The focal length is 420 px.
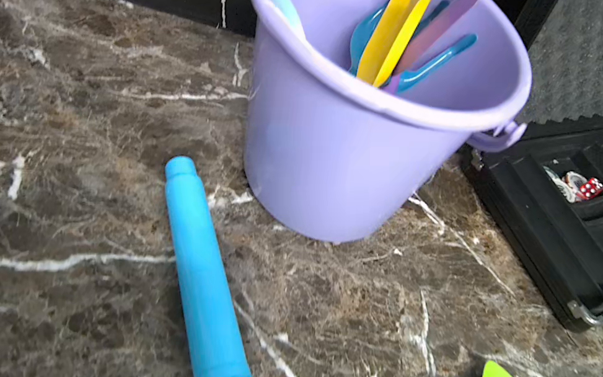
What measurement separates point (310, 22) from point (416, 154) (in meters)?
0.170

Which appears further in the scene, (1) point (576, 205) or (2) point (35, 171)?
(1) point (576, 205)

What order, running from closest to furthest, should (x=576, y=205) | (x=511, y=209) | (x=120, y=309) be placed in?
(x=120, y=309)
(x=511, y=209)
(x=576, y=205)

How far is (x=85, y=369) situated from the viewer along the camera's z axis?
27.0cm

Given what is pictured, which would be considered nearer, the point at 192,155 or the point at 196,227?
the point at 196,227

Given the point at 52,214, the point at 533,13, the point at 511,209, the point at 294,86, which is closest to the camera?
the point at 294,86

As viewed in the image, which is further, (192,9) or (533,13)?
(192,9)

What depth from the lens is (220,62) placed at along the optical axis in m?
0.480

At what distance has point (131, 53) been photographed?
449 mm

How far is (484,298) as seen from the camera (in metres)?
0.394

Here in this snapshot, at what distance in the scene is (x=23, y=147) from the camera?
351 millimetres

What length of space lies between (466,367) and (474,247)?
127 millimetres

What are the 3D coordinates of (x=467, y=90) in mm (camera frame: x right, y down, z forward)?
(138, -75, 343)

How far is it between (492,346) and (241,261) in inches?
9.30

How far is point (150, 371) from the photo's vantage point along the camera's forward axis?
28.0 cm

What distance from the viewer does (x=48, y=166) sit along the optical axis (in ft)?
1.139

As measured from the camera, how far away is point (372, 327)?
1.122 feet

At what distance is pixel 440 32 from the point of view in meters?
0.300

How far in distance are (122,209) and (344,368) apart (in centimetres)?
21.3

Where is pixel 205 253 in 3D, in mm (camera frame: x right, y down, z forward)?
(-69, 45, 306)

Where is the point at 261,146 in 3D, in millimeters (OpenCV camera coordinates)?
(-31, -30, 326)

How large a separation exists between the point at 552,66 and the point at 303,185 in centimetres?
33.2

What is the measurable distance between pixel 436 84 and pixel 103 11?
36.2cm
